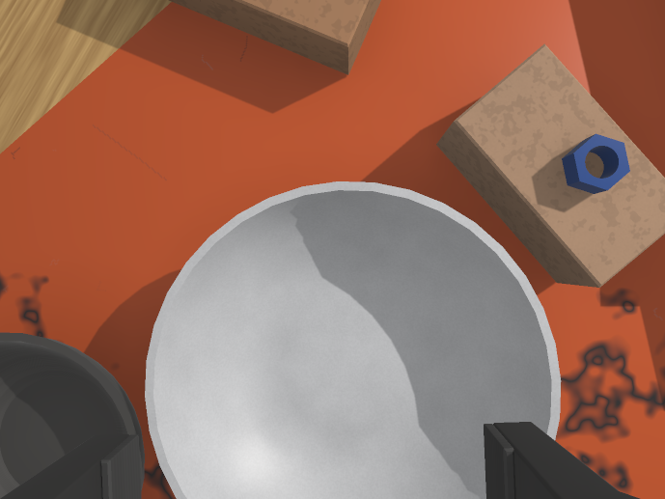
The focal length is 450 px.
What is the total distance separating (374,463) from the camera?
0.180 m

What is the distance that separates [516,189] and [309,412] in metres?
0.117

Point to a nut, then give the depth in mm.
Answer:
[609, 158], 149 mm

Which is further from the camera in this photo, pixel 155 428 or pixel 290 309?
pixel 290 309

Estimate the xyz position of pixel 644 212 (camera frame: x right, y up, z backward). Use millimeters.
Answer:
(104, 12, -152)

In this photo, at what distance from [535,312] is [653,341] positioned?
0.074m

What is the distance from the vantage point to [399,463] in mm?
178

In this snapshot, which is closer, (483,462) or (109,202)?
(483,462)

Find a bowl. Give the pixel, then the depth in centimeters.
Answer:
(345,358), 18.4 centimeters

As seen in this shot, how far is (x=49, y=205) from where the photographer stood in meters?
0.194

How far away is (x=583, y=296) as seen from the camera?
0.605 ft

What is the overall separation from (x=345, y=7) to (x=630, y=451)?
0.206 metres

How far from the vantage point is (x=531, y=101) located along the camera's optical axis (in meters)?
0.154

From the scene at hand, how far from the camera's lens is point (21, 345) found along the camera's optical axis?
16.9cm

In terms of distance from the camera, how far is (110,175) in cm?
19.3

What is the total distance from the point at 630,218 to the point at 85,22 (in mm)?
229

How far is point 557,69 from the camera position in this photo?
6.07 inches

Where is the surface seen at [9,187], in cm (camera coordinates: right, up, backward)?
(-14.0, 2.7, -19.5)

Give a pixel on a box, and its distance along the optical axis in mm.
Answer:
(532, 180), 154 mm
